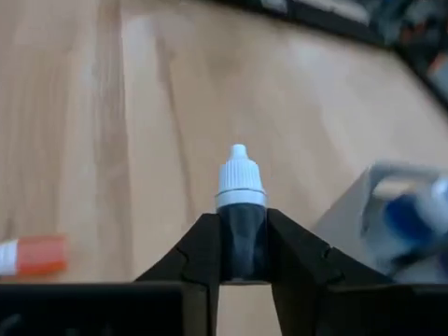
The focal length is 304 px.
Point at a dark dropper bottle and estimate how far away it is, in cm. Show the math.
Position in the image: (240, 202)
Edges: (218, 214), (266, 212)
Apparent size = √((266 - 218)² + (214 - 212)²) = 48 px
Actual size ≈ 1.5 cm
Distance from the camera = focal length · actual size / apparent size = 304 · 1.5 / 48 = 9.5 cm
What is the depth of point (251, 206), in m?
0.09
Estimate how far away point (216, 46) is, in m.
0.38
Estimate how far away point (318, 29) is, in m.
0.52
